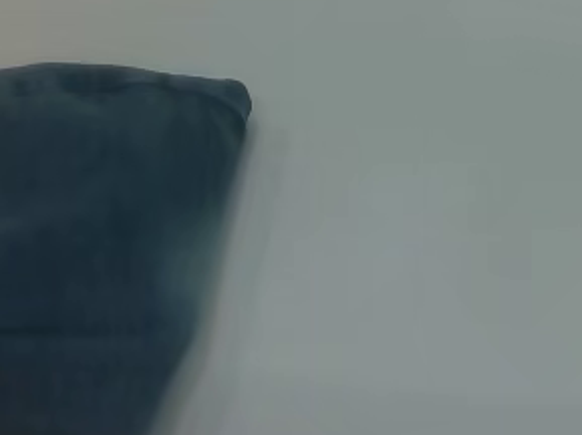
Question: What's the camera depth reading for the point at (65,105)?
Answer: approx. 575 millimetres

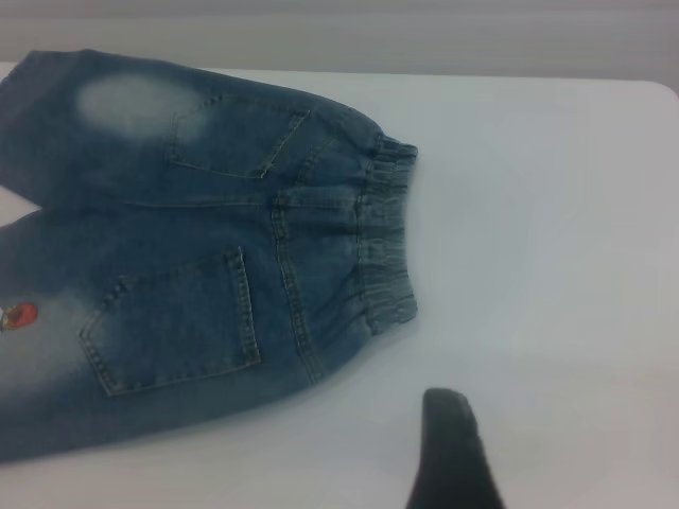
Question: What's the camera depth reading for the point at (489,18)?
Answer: approx. 757 millimetres

